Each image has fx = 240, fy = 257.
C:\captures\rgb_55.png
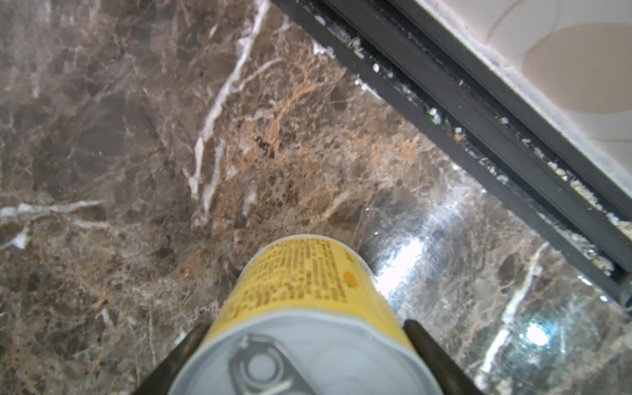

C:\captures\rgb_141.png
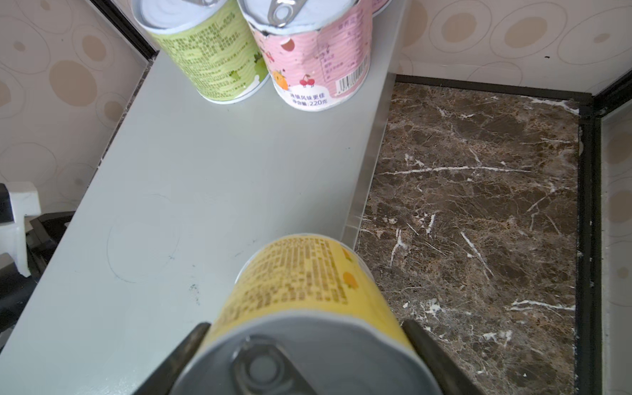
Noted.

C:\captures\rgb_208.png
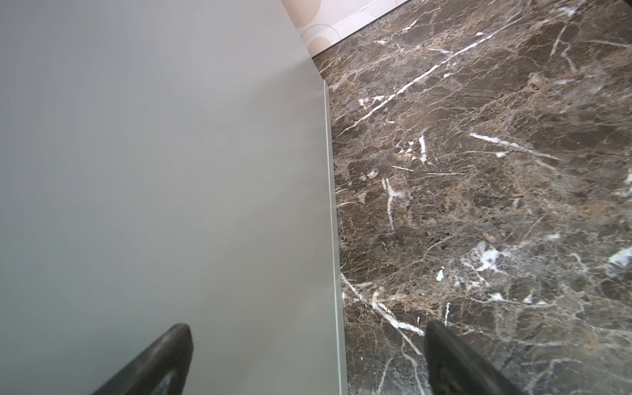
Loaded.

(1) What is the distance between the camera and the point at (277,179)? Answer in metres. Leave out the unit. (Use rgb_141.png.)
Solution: 0.163
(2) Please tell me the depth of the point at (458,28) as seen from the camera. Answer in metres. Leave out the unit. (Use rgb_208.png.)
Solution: 0.374
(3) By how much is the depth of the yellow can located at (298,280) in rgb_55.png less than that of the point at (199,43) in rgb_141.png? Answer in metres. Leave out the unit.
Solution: 0.070
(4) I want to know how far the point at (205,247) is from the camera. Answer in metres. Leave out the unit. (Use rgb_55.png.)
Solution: 0.117
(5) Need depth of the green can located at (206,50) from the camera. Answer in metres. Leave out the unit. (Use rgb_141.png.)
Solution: 0.148
